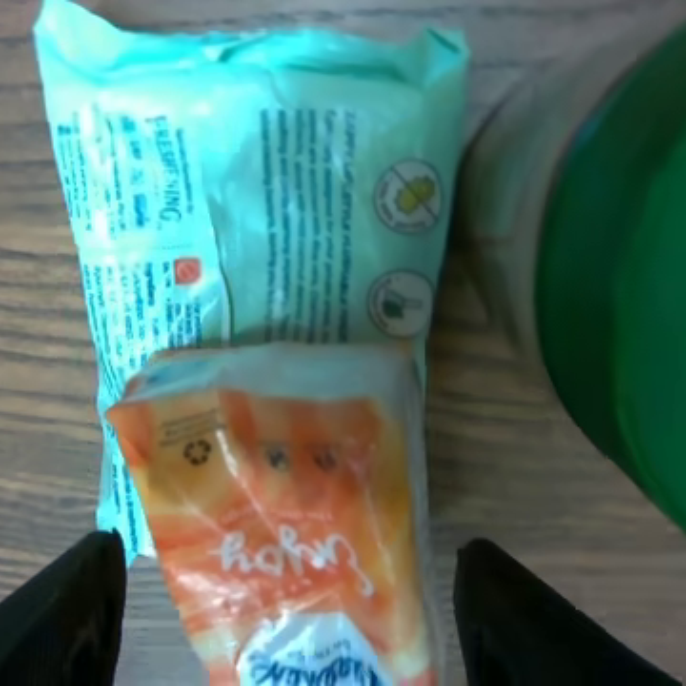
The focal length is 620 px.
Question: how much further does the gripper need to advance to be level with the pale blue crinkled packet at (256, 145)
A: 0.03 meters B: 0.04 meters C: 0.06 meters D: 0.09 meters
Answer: B

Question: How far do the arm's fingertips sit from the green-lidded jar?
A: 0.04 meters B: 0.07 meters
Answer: B

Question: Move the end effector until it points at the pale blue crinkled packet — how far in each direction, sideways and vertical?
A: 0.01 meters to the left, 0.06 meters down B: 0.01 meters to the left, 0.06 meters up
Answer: B

